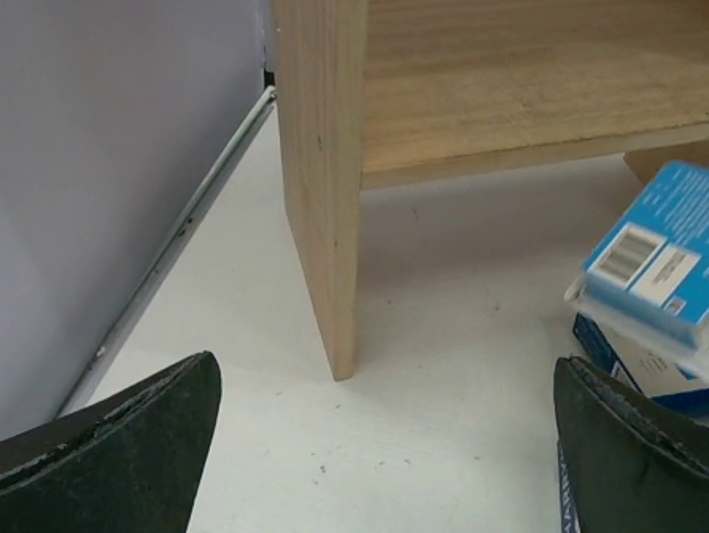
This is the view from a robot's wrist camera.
How far from the camera would you say point (x=118, y=253) is in centimetres? Return JSON.
Answer:
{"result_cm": 56.0}
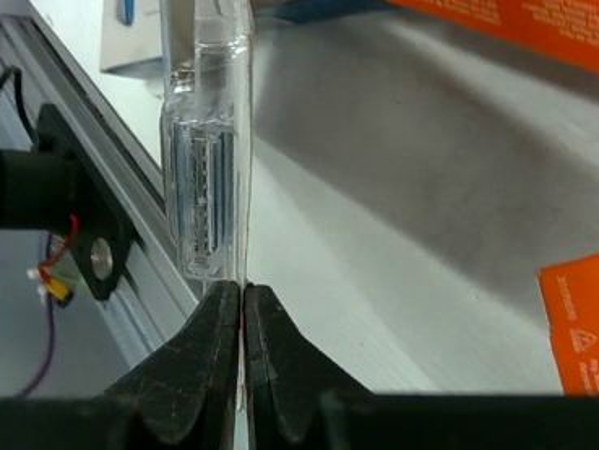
How far from the camera would you say point (x=510, y=138) is in centimetres? Return JSON.
Answer:
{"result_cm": 22.8}
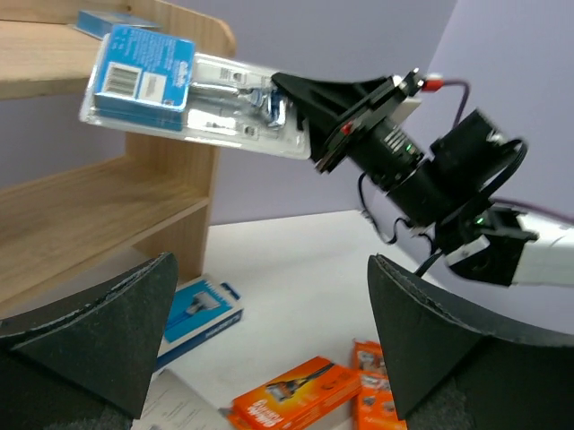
How far from the camera would you say point (x=37, y=108) is in centimetres? Return JSON.
Answer:
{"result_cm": 58.0}
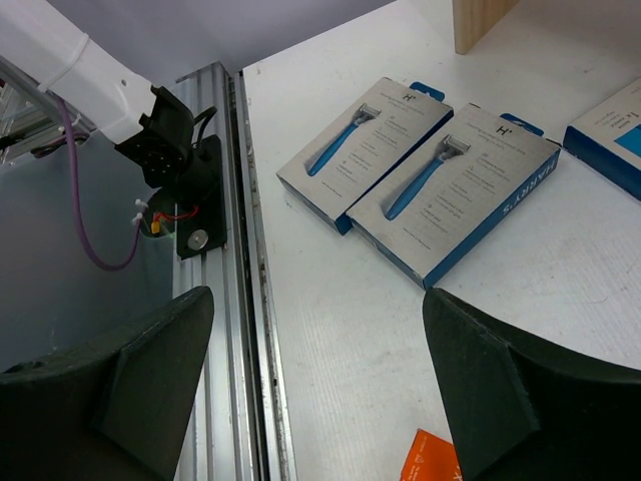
How far from the camera would you say point (x=474, y=28) is in centimetres? Return JSON.
Answer:
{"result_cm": 50.4}
